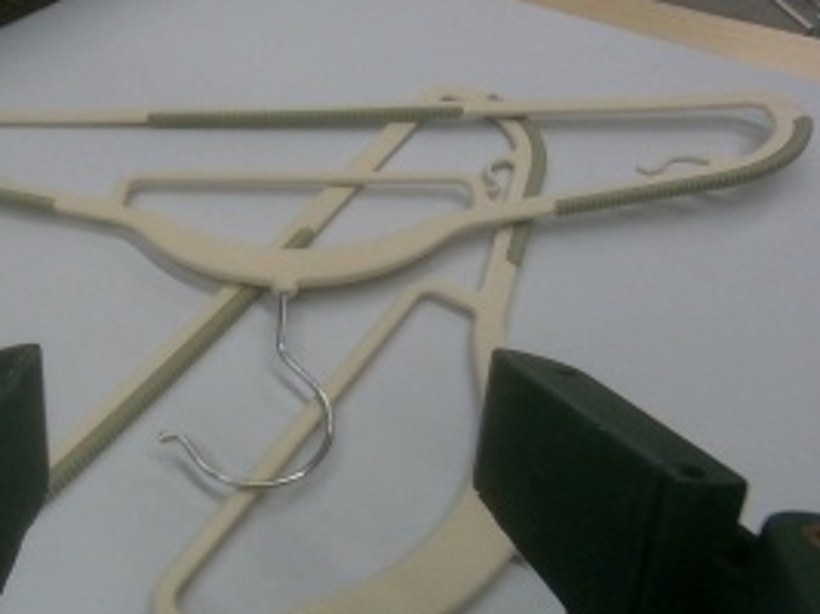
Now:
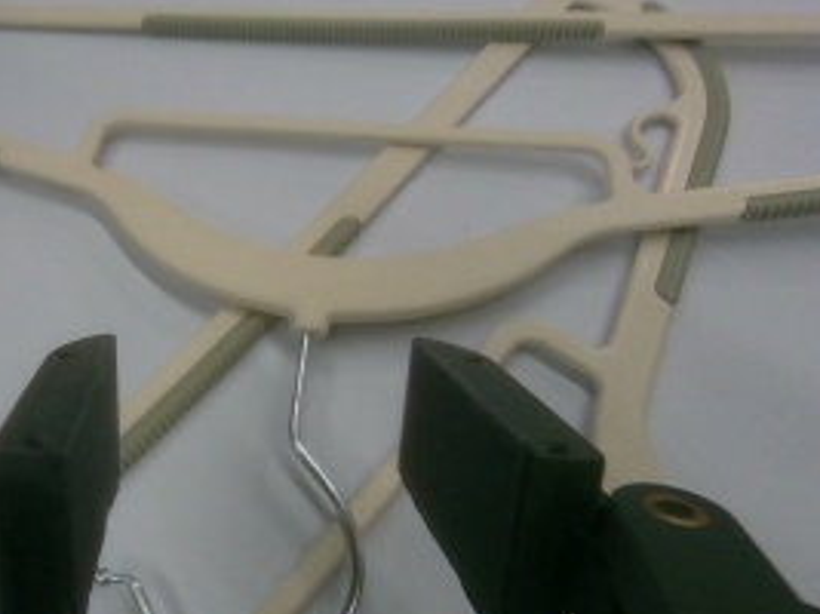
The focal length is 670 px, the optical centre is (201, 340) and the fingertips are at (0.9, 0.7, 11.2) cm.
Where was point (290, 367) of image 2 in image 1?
[274, 319]
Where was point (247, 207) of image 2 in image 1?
[235, 226]
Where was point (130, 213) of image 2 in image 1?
[154, 234]
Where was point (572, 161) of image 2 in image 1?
[450, 190]
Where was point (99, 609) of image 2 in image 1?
[156, 465]
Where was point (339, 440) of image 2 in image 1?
[311, 359]
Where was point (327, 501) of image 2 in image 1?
[306, 391]
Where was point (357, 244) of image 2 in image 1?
[314, 242]
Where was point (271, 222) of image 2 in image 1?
[253, 234]
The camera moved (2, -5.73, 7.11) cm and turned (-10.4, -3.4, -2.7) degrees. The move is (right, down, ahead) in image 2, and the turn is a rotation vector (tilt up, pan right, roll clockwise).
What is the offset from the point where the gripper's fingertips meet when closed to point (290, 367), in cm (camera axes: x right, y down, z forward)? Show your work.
Match in image 1: (274, 319)
Lens distortion: small
Corrected for the turn = (274, 319) rotated by (10.4, 3.4, 2.7) degrees = (321, 199)
Parallax in y = 199 − 367 = -168 px
Pixels from centre = 199 − 340 = -141 px
Depth = (focal length × move down − pixels from centre × move ahead) ÷ parallax = (670 × (-5.73) − (-141) × 7.11) ÷ (-168) = (-3839.1 − (-1002.51)) ÷ (-168) = -2836.59 ÷ (-168) = 16.9 cm
Right of the camera = (x − centre x) × depth ÷ focal length = (290 − 201) × 16.9 ÷ 670 = 2.2 cm
Down from the camera = (y − centre y) × depth ÷ focal length = (367 − 340) × 16.9 ÷ 670 = 0.7 cm
From the fingertips = (right, down, depth) − fingertips = (2.2, 0.7, 16.9) − (0.9, 0.7, 11.2) = (1.3, 0.0, 5.7) cm
Between the fingers? no
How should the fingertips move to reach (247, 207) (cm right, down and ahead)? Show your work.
Match in image 1: (235, 226)
Lens distortion: small
Corrected for the turn = (235, 226) rotated by (10.4, 3.4, 2.7) degrees = (286, 97)
Parallax in y = 97 − 207 = -110 px
Pixels from centre = 97 − 340 = -243 px
Depth = (focal length × move down − pixels from centre × move ahead) ÷ parallax = (670 × (-5.73) − (-243) × 7.11) ÷ (-110) = (-3839.1 − (-1727.73)) ÷ (-110) = -2111.37 ÷ (-110) = 19.2 cm
Right of the camera = (x − centre x) × depth ÷ focal length = (247 − 201) × 19.2 ÷ 670 = 1.3 cm
Down from the camera = (y − centre y) × depth ÷ focal length = (207 − 340) × 19.2 ÷ 670 = -3.8 cm
From the fingertips = (right, down, depth) − fingertips = (1.3, -3.8, 19.2) − (0.9, 0.7, 11.2) = (0.4, -4.5, 8.0) cm
Between the fingers? no
